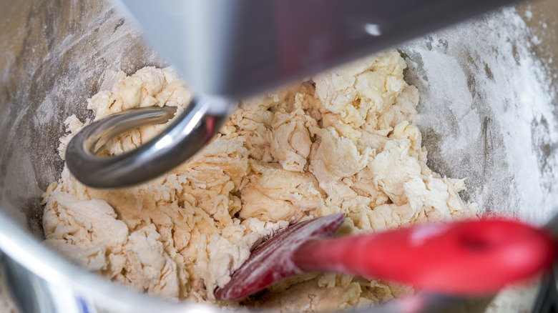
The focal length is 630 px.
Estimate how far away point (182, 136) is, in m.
0.234
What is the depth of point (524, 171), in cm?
31.2
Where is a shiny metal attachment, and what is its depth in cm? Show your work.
Pixel: (150, 151)
Edge pixels: (69, 169), (235, 106)
Apparent size = √((235 - 69)² + (169 - 106)²) = 178 px
True size ≈ 6.7 cm
Depth = focal length × true size / apparent size = 630 × 6.7 / 178 = 23.7 cm
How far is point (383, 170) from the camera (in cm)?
35.2
